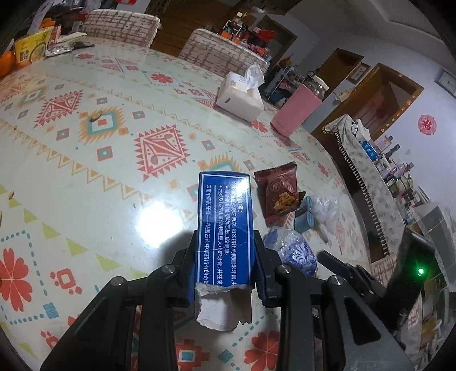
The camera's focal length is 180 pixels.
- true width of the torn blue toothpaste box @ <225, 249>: 3.1 centimeters
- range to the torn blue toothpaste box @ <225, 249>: 8.8 centimeters
